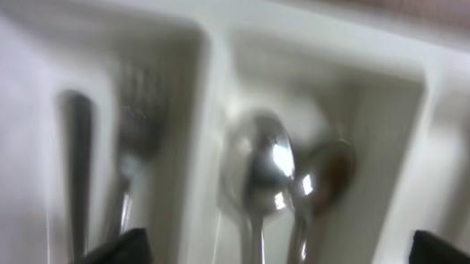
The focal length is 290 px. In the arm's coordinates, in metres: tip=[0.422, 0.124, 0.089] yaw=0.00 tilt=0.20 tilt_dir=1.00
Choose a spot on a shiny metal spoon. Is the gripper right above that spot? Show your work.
Shiny metal spoon: pixel (326, 173)
Where the gripper would land: (260, 152)
Error right in the picture ≈ 0.044 m
Error up in the picture ≈ -0.016 m
Picture right, in the arm's axes = (cos(yaw), sin(yaw)) = (cos(0.00), sin(0.00)) = (1.000, 0.000)
Picture up, in the arm's axes = (-sin(yaw), cos(yaw)) = (0.000, 1.000)
Move = error right * picture right + error up * picture up = 0.044 * (1.000, 0.000) + (-0.016) * (0.000, 1.000) = (0.044, -0.016) m
New position = tip + move = (0.422, 0.124) + (0.044, -0.016) = (0.466, 0.108) m
Length of the move = sqrt(0.044^2 + (-0.016)^2) = 0.047 m
Lined up (within 0.02 m)? 0.047 >= 0.02, so no
